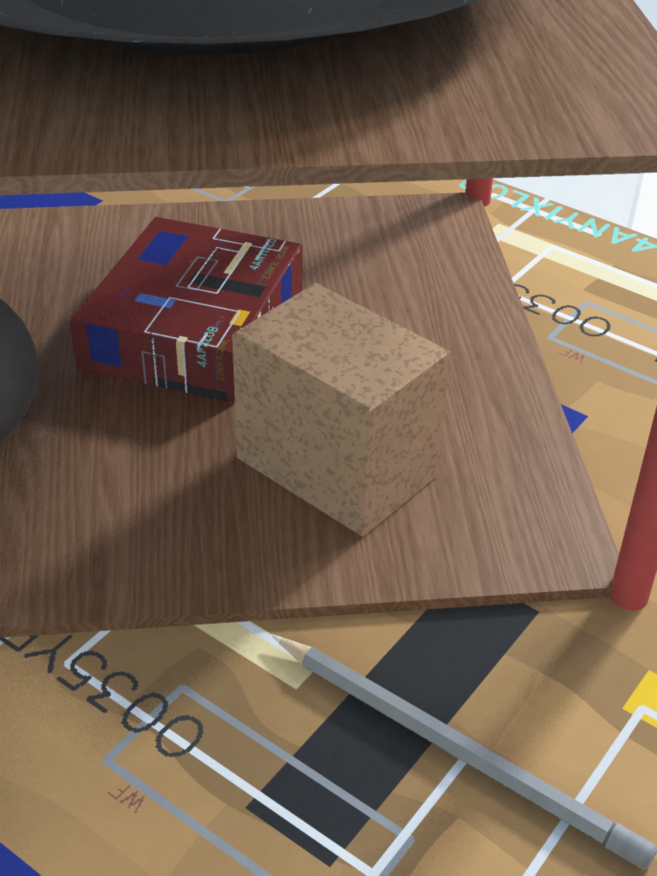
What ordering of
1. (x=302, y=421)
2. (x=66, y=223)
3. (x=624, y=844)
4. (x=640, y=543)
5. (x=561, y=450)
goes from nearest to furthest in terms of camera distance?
(x=624, y=844) → (x=640, y=543) → (x=302, y=421) → (x=561, y=450) → (x=66, y=223)

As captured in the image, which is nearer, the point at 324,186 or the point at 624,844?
the point at 624,844

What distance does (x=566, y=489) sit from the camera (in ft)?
1.555

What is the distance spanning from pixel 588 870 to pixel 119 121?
0.252 m

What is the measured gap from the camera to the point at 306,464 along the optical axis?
1.485 feet

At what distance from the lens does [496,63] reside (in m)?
0.364

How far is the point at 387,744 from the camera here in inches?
15.36

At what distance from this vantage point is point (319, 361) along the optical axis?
431 mm

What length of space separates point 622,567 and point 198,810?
6.56 inches

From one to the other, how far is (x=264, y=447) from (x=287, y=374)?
0.044m

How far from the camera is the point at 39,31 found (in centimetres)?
31.7

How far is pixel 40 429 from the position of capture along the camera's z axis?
495 millimetres

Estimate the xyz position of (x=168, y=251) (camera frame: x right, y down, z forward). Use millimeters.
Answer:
(-72, -84, 548)

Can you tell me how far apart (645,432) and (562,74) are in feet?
0.635

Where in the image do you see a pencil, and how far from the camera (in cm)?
(476, 755), 37.9 cm

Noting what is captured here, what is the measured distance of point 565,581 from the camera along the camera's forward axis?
0.438 meters

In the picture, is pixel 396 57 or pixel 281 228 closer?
pixel 396 57

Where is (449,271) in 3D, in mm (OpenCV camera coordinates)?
(58, -80, 589)
